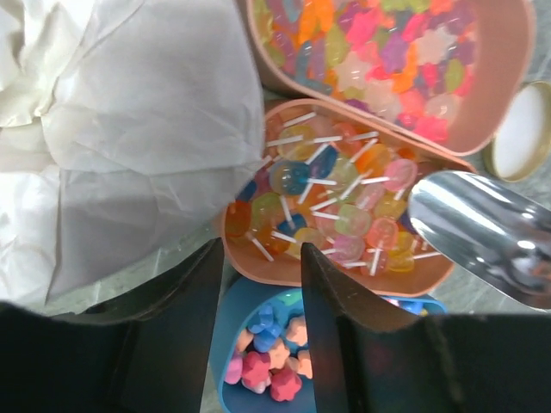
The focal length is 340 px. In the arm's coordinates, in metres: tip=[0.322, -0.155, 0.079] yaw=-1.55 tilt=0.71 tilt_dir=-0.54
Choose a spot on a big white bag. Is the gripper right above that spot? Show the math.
Big white bag: pixel (133, 135)
Going straight down, the gripper lands at: (232, 219)
Offset right in the image ≈ -0.049 m
Offset up in the image ≈ 0.053 m
Image right, in the arm's axes = (cos(yaw), sin(yaw)) = (cos(-1.55), sin(-1.55)) = (0.021, -1.000)
Image up, in the arm's axes = (-sin(yaw), cos(yaw)) = (1.000, 0.021)
Move = offset right × image right + offset up × image up = -0.049 × (0.021, -1.000) + 0.053 × (1.000, 0.021) = (0.052, 0.050) m
Goal = tip + move = (0.322, -0.155) + (0.052, 0.050) = (0.374, -0.105) m
Distance to move = √(0.052² + 0.050²) = 0.072 m
Lined up (within 0.02 m)? 0.072 ≥ 0.02, so no
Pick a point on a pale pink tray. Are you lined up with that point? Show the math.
Pale pink tray: pixel (505, 21)
Going straight down, the gripper lands at: (232, 219)
Offset right in the image ≈ 0.183 m
Offset up in the image ≈ 0.114 m
Image right, in the arm's axes = (cos(yaw), sin(yaw)) = (cos(-1.55), sin(-1.55)) = (0.021, -1.000)
Image up, in the arm's axes = (-sin(yaw), cos(yaw)) = (1.000, 0.021)
Move = offset right × image right + offset up × image up = 0.183 × (0.021, -1.000) + 0.114 × (1.000, 0.021) = (0.118, -0.181) m
Goal = tip + move = (0.322, -0.155) + (0.118, -0.181) = (0.440, -0.336) m
Distance to move = √(0.118² + (-0.181)²) = 0.216 m
Lined up (within 0.02 m)? 0.216 ≥ 0.02, so no
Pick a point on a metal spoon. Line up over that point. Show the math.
Metal spoon: pixel (488, 228)
Going straight down, the gripper lands at: (232, 219)
Offset right in the image ≈ 0.143 m
Offset up in the image ≈ -0.008 m
Image right, in the arm's axes = (cos(yaw), sin(yaw)) = (cos(-1.55), sin(-1.55)) = (0.021, -1.000)
Image up, in the arm's axes = (-sin(yaw), cos(yaw)) = (1.000, 0.021)
Move = offset right × image right + offset up × image up = 0.143 × (0.021, -1.000) + (-0.008) × (1.000, 0.021) = (-0.005, -0.143) m
Goal = tip + move = (0.322, -0.155) + (-0.005, -0.143) = (0.317, -0.298) m
Distance to move = √((-0.005)² + (-0.143)²) = 0.143 m
Lined up already (within 0.02 m)? 0.143 ≥ 0.02, so no
